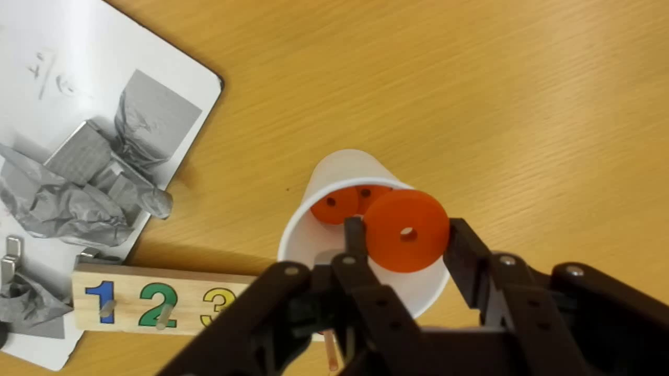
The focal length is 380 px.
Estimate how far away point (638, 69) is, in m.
0.273
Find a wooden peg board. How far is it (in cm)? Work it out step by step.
Pixel: (188, 307)
Edges: (160, 334), (164, 269)
Size in the image = sqrt((164 - 160)**2 + (334 - 269)**2) = 65 px
Actual size ~ 5.1 cm
Depth = focal length * actual size / size in the image = 380 * 5.1 / 65 = 29.8 cm
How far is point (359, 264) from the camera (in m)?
0.124
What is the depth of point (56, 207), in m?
0.264
